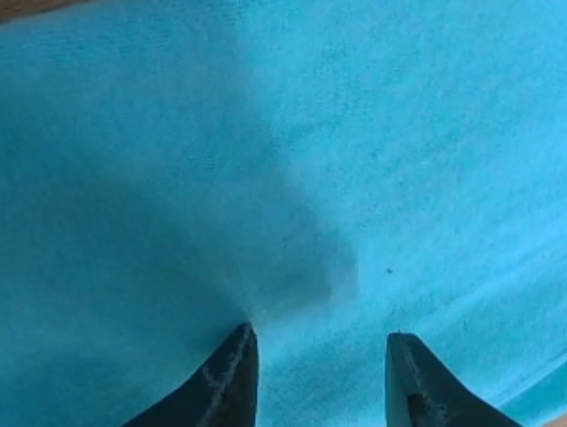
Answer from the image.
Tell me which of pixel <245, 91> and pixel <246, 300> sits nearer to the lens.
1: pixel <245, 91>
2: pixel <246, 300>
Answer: 1
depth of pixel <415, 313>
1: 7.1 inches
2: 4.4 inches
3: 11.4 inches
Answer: 1
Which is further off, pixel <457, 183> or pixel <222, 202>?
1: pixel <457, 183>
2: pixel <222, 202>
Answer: 1
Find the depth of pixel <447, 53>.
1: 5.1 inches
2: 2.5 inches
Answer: 1
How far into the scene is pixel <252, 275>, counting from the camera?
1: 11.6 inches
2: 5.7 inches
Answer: 2
